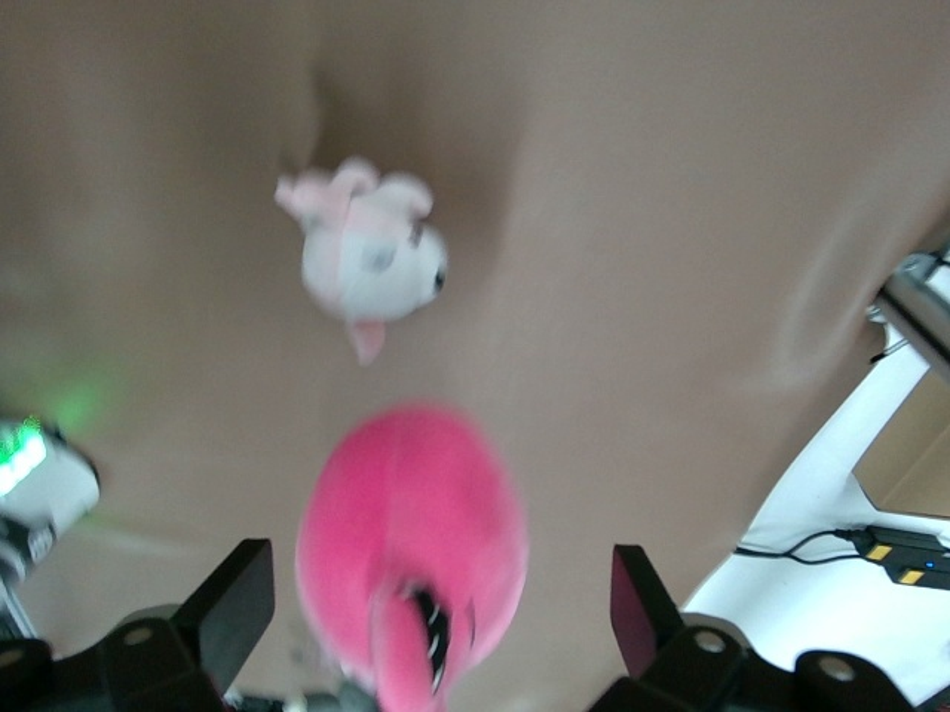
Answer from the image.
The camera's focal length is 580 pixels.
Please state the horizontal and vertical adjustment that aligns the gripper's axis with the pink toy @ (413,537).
Left by 0.9in, down by 1.4in.
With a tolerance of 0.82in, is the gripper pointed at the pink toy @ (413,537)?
No.
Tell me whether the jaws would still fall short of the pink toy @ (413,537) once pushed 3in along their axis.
Yes.
